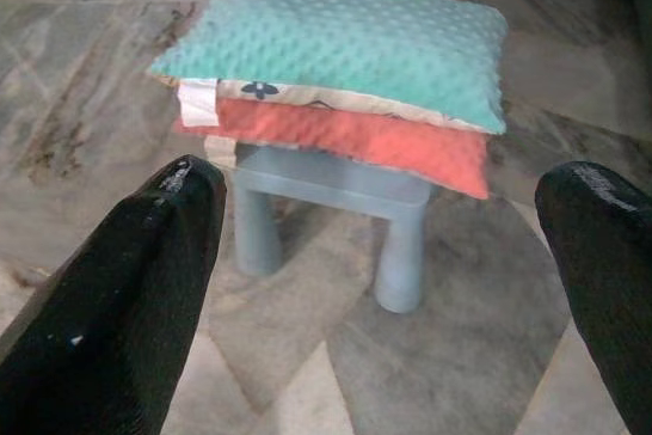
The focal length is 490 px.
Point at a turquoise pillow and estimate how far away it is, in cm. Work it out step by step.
Location: (418, 49)
Edges: (202, 18), (497, 70)
Apparent span = sqrt((497 - 202)**2 + (70 - 18)**2) = 300 px
Actual span ~ 39.0 cm
Depth = focal length * actual span / apparent span = 490 * 39.0 / 300 = 63.7 cm
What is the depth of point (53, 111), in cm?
118.3
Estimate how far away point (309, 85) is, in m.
0.590
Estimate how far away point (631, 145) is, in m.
1.107
